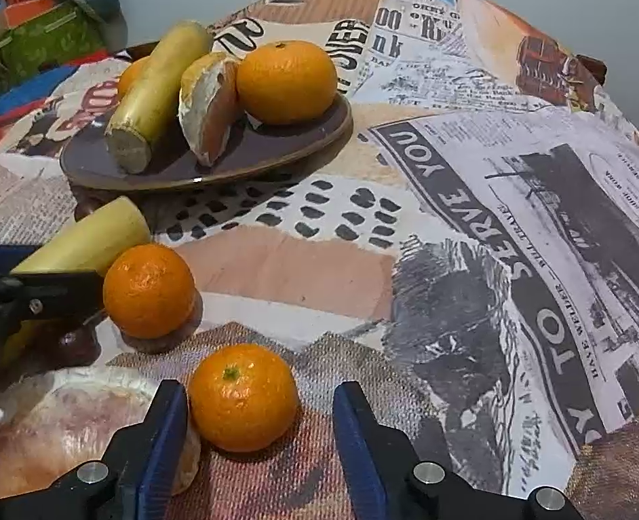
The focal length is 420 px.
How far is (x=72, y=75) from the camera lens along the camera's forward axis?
874 millimetres

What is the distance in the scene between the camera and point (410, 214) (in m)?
0.202

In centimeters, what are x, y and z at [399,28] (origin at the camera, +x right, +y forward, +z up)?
(10.7, 45.8, 28.5)

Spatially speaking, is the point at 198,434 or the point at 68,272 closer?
the point at 198,434

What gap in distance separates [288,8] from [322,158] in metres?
0.384

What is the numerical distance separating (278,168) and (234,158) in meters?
0.032

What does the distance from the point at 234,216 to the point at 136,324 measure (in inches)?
3.39

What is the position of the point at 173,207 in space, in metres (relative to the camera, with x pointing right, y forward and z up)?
(-0.080, 0.223, 0.030)

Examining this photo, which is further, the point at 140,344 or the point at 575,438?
the point at 140,344

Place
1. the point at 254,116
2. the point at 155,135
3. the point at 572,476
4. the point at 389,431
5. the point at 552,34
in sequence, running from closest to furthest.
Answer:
the point at 389,431 < the point at 572,476 < the point at 155,135 < the point at 254,116 < the point at 552,34

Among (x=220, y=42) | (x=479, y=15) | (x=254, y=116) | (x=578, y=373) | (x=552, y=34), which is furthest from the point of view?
(x=552, y=34)

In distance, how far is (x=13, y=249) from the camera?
160 millimetres

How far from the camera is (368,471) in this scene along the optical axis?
81mm

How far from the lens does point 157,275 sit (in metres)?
0.145

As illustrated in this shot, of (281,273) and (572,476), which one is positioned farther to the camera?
(281,273)

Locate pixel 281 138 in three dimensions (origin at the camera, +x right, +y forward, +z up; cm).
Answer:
(-2.3, 26.2, 7.8)

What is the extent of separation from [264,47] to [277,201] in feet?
0.402

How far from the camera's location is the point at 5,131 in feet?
1.170

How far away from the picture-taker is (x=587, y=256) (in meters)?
0.194

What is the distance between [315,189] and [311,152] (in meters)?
0.021

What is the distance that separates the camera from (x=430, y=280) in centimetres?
16.9

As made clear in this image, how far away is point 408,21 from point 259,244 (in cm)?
44.0

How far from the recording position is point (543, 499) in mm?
66
